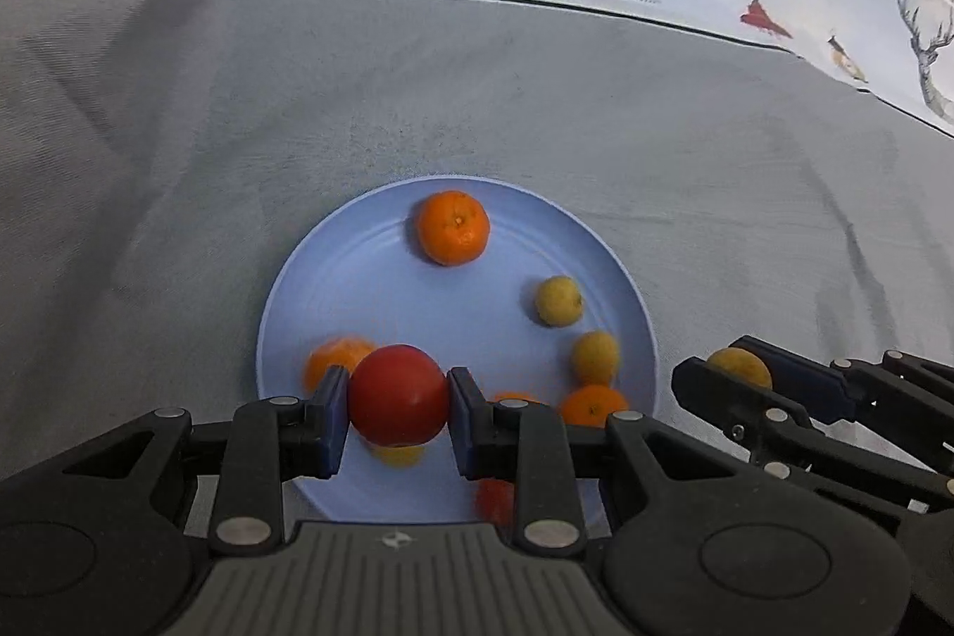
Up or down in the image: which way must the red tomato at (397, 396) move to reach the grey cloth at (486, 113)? Up.
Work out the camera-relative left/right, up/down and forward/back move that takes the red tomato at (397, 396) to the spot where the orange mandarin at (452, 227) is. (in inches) Right 1.0 inches, up 2.0 inches, forward 5.1 inches.
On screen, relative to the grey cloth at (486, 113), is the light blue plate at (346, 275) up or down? Down.
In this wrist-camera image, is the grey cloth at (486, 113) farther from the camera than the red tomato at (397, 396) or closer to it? Farther.
